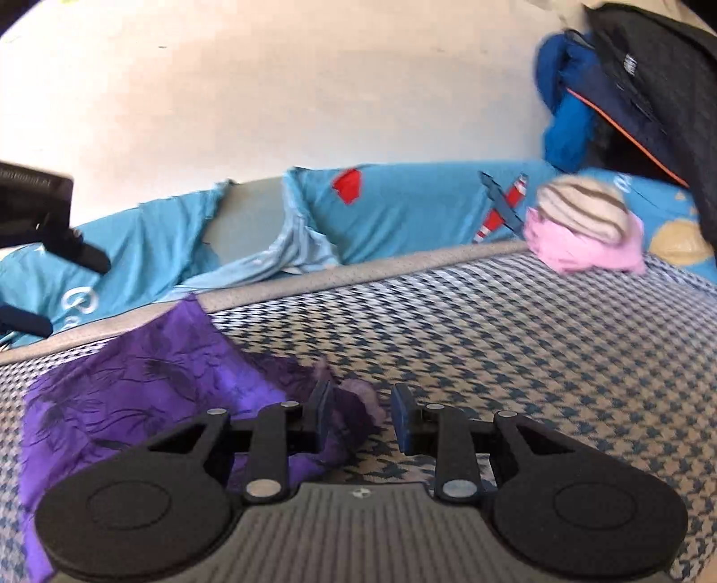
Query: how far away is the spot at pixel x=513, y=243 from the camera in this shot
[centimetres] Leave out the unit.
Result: 60
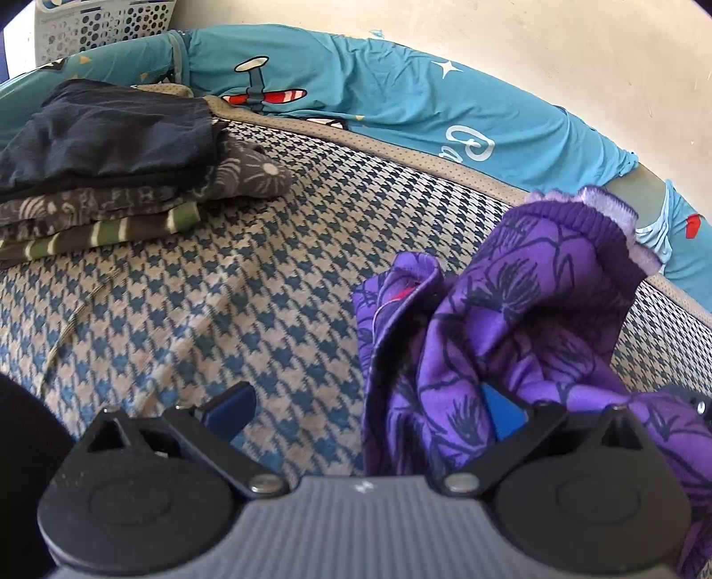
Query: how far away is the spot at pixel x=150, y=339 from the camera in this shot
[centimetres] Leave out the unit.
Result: 19
